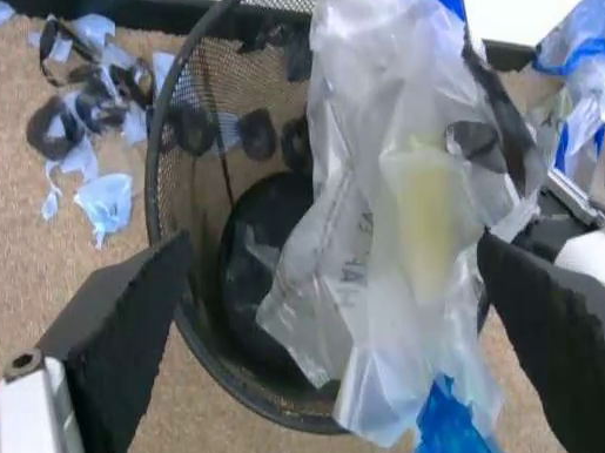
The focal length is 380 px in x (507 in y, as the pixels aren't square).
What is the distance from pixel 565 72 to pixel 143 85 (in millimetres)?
748

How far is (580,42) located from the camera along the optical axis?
2.337 ft

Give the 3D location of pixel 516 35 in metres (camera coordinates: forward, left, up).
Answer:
(0.698, -0.386, 0.258)

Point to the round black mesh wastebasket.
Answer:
[192, 186]

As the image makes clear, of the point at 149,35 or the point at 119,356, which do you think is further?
the point at 149,35

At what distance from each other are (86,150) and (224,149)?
168mm

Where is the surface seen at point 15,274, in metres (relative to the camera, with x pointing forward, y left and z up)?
(0.406, 0.310, -0.039)

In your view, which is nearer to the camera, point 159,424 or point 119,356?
point 119,356

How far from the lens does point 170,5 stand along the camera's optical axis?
1.635ft

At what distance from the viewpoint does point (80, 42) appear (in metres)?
0.469

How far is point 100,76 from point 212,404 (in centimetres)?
33.2

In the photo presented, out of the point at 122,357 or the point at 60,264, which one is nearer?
the point at 122,357

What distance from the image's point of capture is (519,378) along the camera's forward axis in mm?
588

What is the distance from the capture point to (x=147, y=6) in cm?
49.1

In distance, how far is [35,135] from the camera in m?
0.444

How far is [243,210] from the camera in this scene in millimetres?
514

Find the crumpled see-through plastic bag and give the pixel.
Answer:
(397, 198)

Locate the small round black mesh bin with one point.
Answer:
(234, 232)

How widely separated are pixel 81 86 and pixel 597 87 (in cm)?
88.2

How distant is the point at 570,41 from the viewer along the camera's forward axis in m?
0.732
